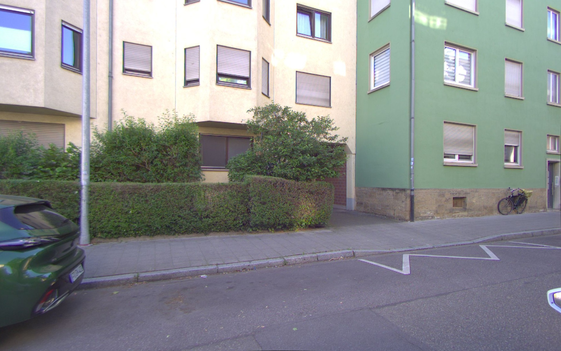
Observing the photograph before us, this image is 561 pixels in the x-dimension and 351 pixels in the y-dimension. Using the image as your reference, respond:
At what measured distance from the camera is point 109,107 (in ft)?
30.3

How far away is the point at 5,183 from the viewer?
5.71 meters

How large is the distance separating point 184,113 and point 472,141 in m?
11.3

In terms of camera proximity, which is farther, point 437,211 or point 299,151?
point 437,211

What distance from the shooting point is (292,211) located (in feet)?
26.3

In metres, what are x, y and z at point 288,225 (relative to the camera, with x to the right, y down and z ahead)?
(0.18, 1.32, 8.36)

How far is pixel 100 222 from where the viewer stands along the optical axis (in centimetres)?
644

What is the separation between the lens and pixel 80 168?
247 inches

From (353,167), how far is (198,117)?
23.2 feet

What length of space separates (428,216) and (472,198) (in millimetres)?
2631

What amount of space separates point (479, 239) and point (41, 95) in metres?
12.5

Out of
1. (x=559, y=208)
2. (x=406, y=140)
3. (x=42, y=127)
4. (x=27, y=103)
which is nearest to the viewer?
(x=27, y=103)

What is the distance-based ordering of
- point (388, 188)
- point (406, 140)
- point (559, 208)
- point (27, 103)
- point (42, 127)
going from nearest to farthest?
1. point (27, 103)
2. point (42, 127)
3. point (406, 140)
4. point (388, 188)
5. point (559, 208)

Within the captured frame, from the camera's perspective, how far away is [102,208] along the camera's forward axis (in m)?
6.43

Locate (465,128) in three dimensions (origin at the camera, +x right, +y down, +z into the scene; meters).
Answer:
(7.46, -1.93, 11.77)

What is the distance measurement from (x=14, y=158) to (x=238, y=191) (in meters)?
5.25

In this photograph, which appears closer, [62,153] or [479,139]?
[62,153]

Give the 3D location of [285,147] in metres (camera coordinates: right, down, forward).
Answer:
(0.09, -0.84, 8.26)

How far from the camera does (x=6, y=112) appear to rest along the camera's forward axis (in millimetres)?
8212

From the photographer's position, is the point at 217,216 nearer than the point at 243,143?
Yes

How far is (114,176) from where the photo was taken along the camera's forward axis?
7.44 meters

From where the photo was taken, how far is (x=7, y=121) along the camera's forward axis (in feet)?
27.1

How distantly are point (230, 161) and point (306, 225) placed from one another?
296 centimetres
